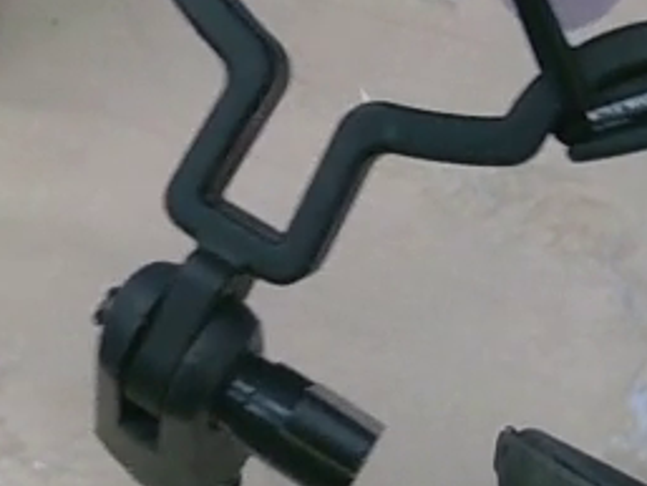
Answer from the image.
the spot at (x=260, y=114) observed depth ... 13 centimetres.
farther one between the spot at (x=247, y=162) and the spot at (x=122, y=426) ... The spot at (x=247, y=162).
distance from camera to the spot at (x=446, y=222) ... 46 centimetres.
farther from camera (the spot at (x=378, y=71) vs the spot at (x=411, y=368)) ... The spot at (x=378, y=71).
camera range to the spot at (x=570, y=361) ... 43 centimetres.
distance between the spot at (x=411, y=368) and the spot at (x=247, y=162) ... 11 centimetres.
